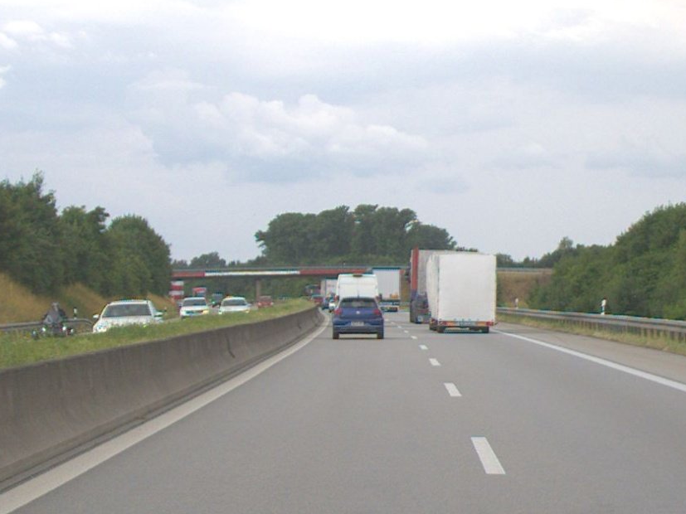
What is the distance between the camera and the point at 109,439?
28.1 m

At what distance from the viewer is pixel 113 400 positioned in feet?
99.1

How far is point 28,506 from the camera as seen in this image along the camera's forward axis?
1943cm

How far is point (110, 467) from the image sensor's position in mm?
23912

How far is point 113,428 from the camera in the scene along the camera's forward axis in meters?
28.6

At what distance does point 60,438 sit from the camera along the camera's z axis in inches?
989

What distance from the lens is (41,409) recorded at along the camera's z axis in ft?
82.4
